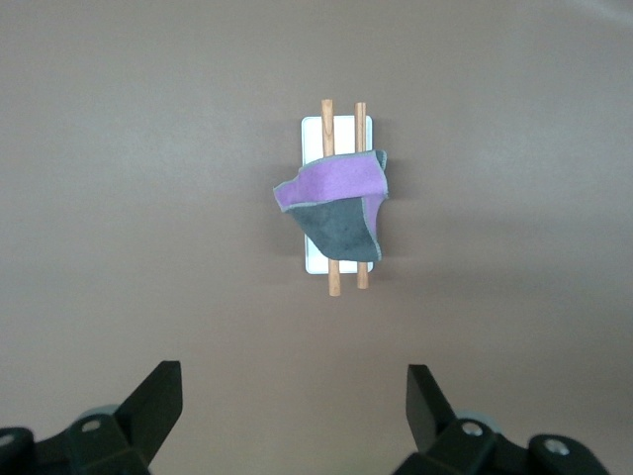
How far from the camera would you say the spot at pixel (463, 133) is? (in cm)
58.3 cm
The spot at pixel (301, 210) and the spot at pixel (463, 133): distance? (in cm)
28.9 cm
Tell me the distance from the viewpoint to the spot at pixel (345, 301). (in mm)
622 mm
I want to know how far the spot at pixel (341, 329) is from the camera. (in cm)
62.8 cm
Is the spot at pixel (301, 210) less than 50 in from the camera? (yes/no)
yes
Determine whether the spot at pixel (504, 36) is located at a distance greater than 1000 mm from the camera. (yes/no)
no
